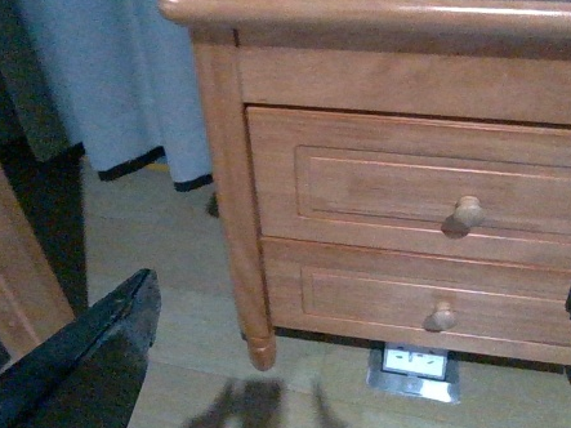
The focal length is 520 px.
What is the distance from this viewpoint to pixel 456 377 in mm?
637

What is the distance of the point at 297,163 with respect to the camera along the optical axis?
430 millimetres

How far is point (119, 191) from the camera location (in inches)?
37.20

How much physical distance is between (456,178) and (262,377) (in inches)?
15.12

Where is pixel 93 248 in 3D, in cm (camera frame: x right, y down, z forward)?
(-30.5, 5.3, 84.3)

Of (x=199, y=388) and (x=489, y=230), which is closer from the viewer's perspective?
(x=489, y=230)

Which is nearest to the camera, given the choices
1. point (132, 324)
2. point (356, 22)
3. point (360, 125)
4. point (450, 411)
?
point (132, 324)

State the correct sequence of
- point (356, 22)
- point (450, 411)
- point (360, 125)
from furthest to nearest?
point (450, 411) > point (360, 125) > point (356, 22)

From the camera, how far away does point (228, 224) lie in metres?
0.48

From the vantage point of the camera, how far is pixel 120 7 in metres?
0.76

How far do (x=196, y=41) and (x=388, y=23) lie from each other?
13.6cm

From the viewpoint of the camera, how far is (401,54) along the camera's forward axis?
33.1 cm

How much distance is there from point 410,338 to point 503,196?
0.24 meters

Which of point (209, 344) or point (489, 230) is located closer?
point (489, 230)

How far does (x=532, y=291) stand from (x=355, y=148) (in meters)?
0.23

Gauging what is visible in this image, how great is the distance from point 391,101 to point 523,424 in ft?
1.43

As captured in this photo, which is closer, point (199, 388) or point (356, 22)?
point (356, 22)

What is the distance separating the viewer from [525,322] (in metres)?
0.52

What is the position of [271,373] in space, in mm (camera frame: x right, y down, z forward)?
(-17, 200, 665)

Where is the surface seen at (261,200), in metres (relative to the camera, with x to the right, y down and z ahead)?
(-0.022, -0.013, 0.466)

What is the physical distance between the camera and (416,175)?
41.2 cm

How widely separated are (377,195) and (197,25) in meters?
0.20

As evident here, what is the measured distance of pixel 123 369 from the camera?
0.09 m
